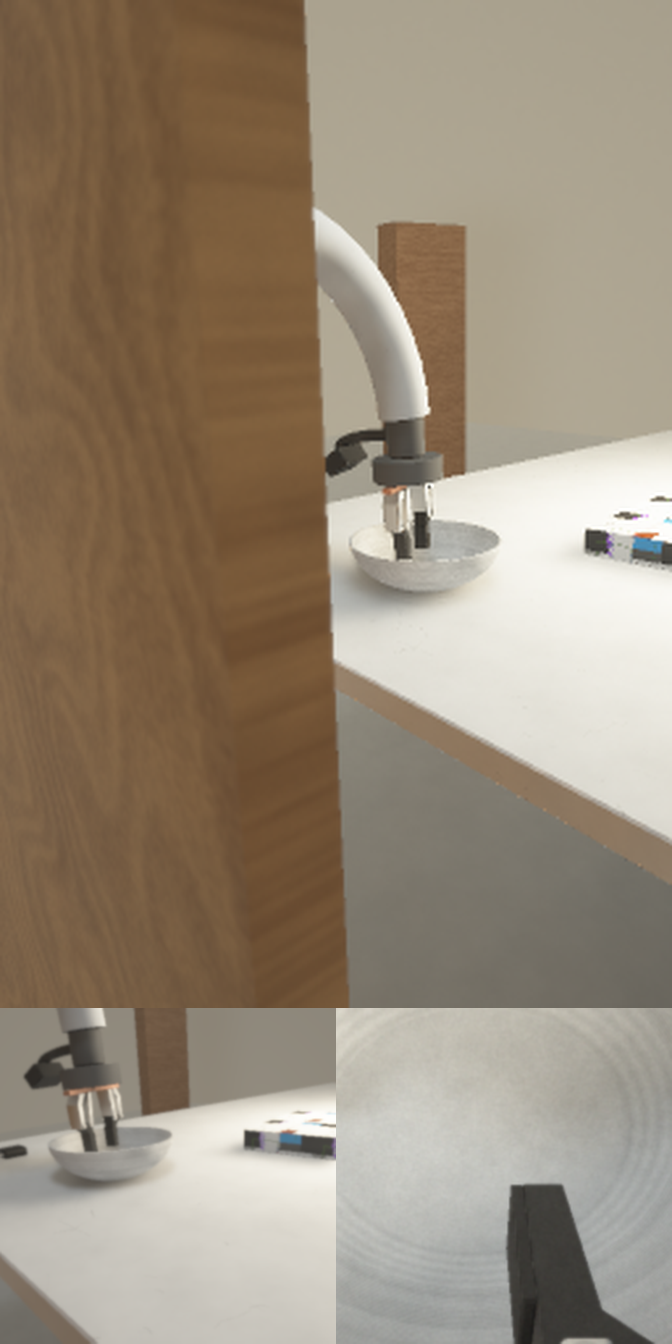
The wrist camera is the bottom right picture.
Q: What is the distance between the spot at [630, 1010] and the bowl @ [470, 1052], measured point to point, in mm? A rough figure will do. Digits only.
A: 35
Q: What is the distance between the spot at [436, 1015] and the spot at [455, 1094], measured point to point, in mm? A rough figure will do. Digits only.
A: 20
Q: What is the distance between the spot at [390, 1218] and the spot at [555, 1017], measured point to point, in mm? A rough figure will do. Digits only.
A: 68
Q: Checking: how far is the bowl @ [470, 1052] from my camera right now, in mm? A rough figure will do. Digits only.
A: 138
Q: distance camera the spot at [390, 1218]
Give it in mm. A rough figure will do. Digits only.
A: 168
Q: Roughly how much farther back than the spot at [436, 1015] is the spot at [540, 1157], in mm? A rough figure will do. Digits only.
A: 26
Q: How far from the camera would you say the spot at [630, 1010] is, in mm? A rough figure will do. Digits only.
A: 133
Q: If I'm looking through this camera, how far away is the spot at [455, 1094], in mm? A rough figure will do. Digits only.
A: 145
